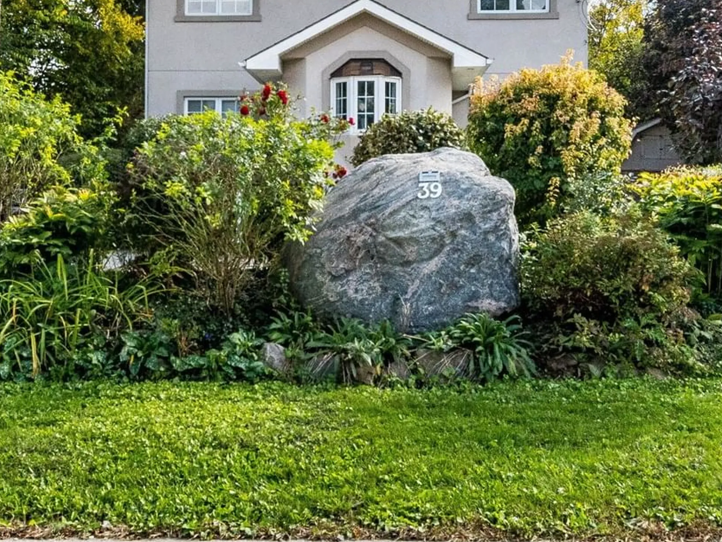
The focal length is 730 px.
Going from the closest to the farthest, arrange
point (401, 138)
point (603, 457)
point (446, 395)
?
point (603, 457), point (446, 395), point (401, 138)

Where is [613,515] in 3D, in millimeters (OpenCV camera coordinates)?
(1049, 1013, 3466)

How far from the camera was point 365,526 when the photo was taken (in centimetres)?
330

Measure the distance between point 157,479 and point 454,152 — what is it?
4076mm

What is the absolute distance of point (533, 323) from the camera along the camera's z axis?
590 centimetres

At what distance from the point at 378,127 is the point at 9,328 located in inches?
234

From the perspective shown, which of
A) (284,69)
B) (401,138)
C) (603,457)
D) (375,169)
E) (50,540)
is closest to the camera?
(50,540)

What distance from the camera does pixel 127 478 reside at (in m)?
3.51

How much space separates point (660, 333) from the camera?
5648 mm

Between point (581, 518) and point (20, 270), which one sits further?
point (20, 270)

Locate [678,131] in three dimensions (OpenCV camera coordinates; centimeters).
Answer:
(290, -132, 710)

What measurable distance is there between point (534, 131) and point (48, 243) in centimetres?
551

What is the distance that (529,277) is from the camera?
5941 mm

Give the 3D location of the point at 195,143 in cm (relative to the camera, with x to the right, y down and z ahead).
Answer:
(-128, -98, 546)

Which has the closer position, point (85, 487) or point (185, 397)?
point (85, 487)

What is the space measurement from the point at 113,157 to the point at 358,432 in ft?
17.5

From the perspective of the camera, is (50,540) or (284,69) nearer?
(50,540)

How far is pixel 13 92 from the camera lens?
245 inches

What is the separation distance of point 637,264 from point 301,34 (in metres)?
10.6

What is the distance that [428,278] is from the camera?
5621 mm

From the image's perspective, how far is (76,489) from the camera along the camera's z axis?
338 cm

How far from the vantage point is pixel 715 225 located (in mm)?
6996

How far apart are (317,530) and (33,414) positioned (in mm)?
2003
